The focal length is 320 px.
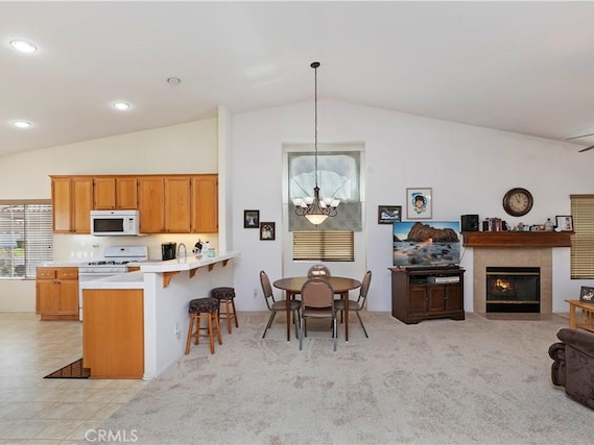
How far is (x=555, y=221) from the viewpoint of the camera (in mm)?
5272

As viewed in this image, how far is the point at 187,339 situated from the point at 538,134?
615 cm

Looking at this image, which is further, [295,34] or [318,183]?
[318,183]

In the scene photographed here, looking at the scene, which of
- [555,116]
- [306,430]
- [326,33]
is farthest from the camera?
[555,116]

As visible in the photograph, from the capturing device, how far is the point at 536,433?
7.04ft

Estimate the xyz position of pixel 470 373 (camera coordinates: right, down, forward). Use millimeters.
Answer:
(1679, 1464, 3052)

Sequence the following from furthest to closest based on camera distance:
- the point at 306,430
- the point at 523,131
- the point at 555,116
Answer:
the point at 523,131 → the point at 555,116 → the point at 306,430

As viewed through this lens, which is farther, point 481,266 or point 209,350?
point 481,266

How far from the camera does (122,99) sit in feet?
14.5

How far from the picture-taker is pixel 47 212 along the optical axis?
19.5 feet

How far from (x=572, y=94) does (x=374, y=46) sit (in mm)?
2419

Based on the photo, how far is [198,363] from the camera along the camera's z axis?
3.45 meters

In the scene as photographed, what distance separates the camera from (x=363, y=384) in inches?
114

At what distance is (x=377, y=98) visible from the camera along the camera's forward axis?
5.15 meters

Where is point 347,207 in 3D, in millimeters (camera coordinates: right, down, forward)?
(895, -258, 5684)

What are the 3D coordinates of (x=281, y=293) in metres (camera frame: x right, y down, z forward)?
(-0.27, 1.27, 5.81)

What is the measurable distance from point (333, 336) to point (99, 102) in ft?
14.1

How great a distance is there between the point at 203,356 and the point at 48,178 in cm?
465

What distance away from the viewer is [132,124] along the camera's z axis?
5424 mm

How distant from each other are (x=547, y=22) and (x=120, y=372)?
4941mm

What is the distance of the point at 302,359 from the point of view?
350 cm

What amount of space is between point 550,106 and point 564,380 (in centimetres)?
338

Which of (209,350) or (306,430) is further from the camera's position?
(209,350)
